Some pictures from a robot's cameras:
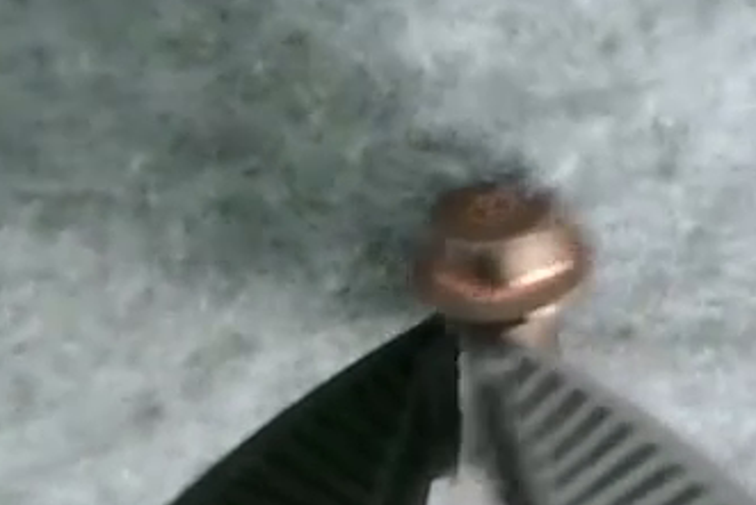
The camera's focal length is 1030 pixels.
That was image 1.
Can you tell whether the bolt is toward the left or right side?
right

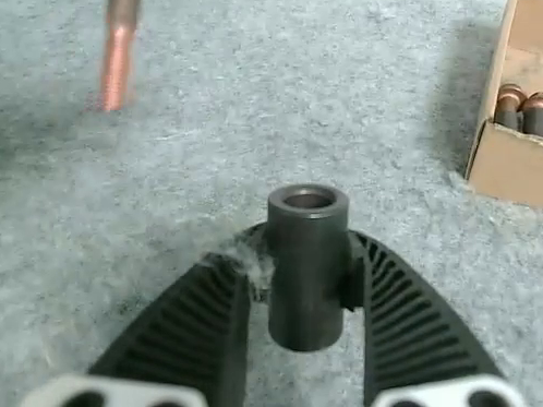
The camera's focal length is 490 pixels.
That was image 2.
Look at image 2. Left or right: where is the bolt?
left

